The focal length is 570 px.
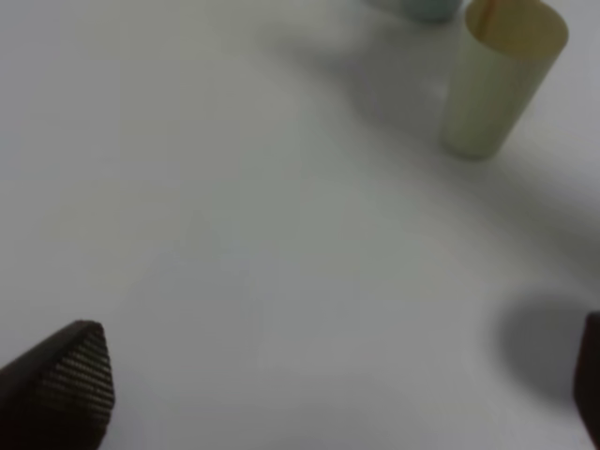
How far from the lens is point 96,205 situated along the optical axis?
1.194ft

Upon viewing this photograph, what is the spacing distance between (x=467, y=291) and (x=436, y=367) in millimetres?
54

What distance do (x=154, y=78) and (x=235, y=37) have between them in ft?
0.281

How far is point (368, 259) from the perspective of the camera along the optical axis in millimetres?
344

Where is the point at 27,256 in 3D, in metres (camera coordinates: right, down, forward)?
(-0.159, 0.020, 0.337)

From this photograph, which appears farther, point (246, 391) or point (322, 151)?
point (322, 151)

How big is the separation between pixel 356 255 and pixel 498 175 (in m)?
0.124

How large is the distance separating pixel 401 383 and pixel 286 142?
191 millimetres

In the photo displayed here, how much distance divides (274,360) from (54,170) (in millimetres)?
202

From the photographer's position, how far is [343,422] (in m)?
0.280

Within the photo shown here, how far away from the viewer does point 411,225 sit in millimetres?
362

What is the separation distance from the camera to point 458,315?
0.321 metres

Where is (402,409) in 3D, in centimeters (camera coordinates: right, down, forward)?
(5.1, 9.3, 28.5)

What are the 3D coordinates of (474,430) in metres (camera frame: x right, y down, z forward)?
(0.085, 0.102, 0.280)

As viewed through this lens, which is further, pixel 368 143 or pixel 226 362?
pixel 368 143

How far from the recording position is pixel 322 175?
15.27 inches

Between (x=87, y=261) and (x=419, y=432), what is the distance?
20.7cm

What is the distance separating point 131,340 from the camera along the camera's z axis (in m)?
0.304

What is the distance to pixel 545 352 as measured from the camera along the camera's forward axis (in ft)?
1.012

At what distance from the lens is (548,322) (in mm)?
321
